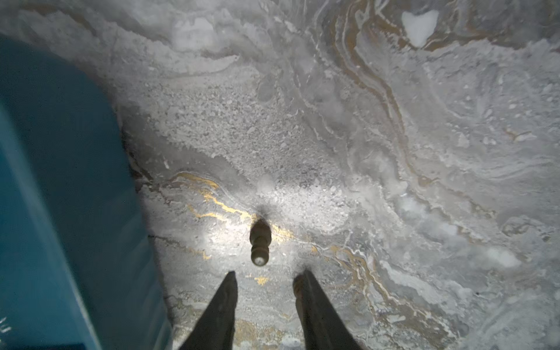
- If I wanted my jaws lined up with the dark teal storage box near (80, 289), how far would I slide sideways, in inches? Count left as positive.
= +2.8
